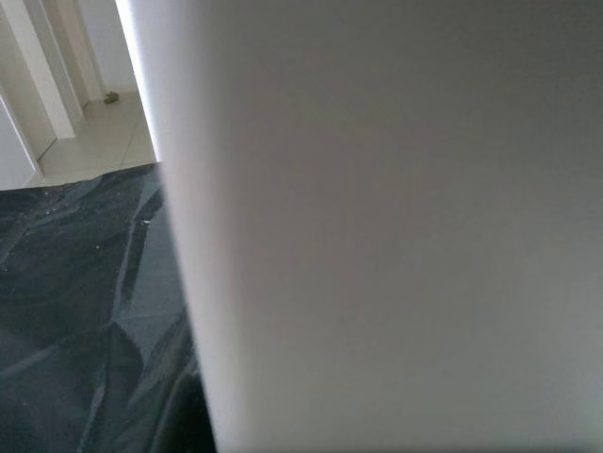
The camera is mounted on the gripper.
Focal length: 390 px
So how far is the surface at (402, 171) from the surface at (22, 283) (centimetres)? It comes to 34.6 cm.
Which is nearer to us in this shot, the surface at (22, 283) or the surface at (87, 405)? the surface at (87, 405)
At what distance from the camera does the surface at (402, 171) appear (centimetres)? Approximately 4.8 cm.
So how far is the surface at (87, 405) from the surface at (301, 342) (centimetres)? 21.0 cm
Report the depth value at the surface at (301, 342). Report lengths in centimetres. Maybe 5.9 cm.
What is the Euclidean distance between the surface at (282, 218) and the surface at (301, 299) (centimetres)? I get 1.3 cm.
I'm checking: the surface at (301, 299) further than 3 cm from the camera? yes
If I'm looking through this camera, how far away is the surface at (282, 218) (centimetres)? The depth is 5.1 cm.
